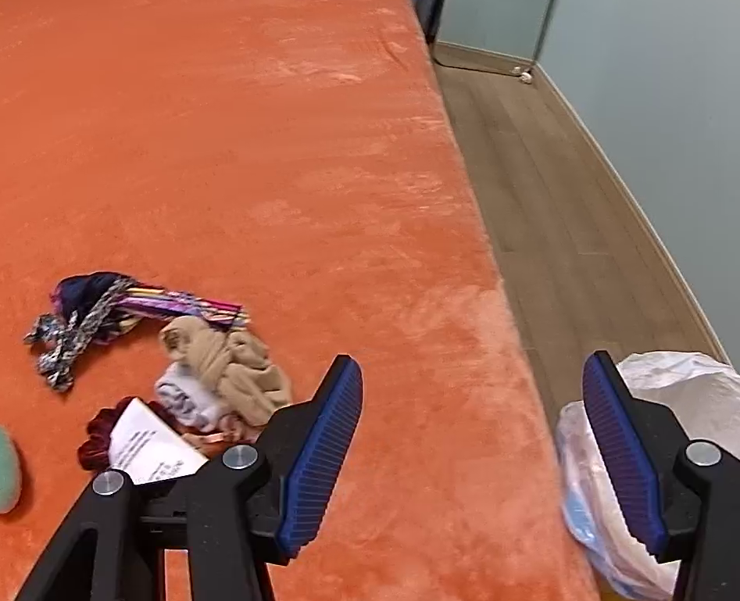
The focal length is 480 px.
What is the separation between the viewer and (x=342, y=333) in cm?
44.2

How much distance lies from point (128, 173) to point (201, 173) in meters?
0.10

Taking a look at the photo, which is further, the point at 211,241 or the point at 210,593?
the point at 211,241

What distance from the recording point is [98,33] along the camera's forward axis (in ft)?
2.58

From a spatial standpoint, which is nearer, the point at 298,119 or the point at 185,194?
the point at 185,194

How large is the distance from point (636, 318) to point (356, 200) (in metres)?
0.95

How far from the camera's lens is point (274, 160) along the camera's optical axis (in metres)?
0.59

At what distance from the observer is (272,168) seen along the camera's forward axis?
0.57 m

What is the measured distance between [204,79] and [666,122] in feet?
4.15

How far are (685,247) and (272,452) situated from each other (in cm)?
138.5

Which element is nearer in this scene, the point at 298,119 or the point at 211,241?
the point at 211,241

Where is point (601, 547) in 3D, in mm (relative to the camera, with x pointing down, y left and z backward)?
(204, -169, -315)

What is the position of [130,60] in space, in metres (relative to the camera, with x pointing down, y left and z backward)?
(-0.404, 0.459, -0.719)

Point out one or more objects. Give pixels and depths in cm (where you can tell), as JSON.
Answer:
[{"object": "striped colourful wrapper", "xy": [187, 306]}, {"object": "white printed paper slip", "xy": [152, 442], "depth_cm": 31.9}, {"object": "beige crumpled cloth", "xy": [233, 365], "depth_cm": 34.1}, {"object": "braided patterned cord", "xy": [69, 345]}]

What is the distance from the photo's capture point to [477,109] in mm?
1713

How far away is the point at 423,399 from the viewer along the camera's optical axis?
1.337 ft

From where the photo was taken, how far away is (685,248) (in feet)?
3.73

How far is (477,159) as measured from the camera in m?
1.50
